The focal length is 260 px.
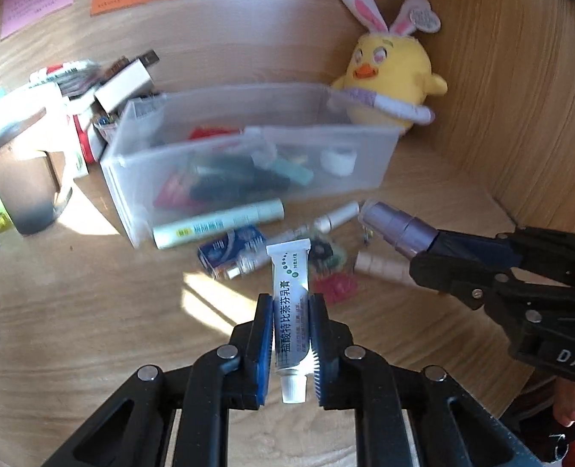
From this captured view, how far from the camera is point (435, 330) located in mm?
153

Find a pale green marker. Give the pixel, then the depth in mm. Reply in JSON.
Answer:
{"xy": [220, 225], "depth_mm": 198}

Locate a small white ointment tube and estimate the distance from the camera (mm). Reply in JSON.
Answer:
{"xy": [290, 298], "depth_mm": 121}

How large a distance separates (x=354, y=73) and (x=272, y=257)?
34.5 centimetres

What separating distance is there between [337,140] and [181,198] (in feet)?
0.43

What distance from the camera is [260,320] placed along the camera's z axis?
0.10 metres

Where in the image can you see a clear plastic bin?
(335, 174)

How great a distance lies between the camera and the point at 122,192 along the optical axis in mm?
155

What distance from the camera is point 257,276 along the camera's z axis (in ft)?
0.59

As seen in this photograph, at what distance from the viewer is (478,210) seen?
0.876 feet

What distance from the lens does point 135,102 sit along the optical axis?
0.24 metres

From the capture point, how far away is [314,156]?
209 millimetres

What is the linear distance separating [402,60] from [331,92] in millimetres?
121

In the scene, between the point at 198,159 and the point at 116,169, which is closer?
the point at 116,169

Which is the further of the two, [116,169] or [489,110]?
[489,110]

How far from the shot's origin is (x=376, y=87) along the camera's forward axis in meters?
0.31

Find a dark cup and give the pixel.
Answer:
(32, 191)

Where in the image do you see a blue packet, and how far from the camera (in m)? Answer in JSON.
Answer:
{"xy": [228, 248], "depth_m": 0.186}

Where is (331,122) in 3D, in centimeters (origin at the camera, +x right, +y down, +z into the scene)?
(5.9, -14.9, 32.7)

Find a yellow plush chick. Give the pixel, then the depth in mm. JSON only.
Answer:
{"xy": [387, 75], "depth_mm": 303}

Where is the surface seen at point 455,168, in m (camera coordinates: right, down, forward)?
(0.265, -0.105, 0.347)

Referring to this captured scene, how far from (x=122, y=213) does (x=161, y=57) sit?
28.4 centimetres

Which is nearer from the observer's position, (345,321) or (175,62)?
(345,321)
